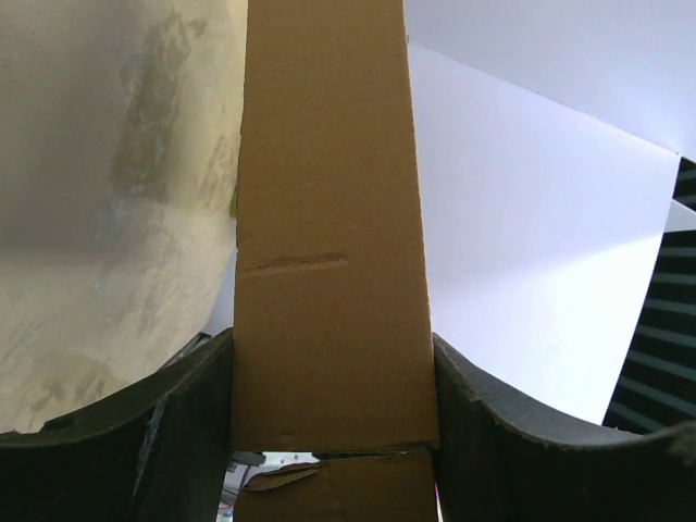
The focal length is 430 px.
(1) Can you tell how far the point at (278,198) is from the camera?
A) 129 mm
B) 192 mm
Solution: A
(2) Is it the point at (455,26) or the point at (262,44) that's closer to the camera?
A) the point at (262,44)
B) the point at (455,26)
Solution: A
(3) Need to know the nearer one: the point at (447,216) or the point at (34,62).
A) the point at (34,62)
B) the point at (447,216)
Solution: A
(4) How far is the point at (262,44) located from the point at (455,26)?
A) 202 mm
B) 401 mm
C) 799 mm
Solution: C
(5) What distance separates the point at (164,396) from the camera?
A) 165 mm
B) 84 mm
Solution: B
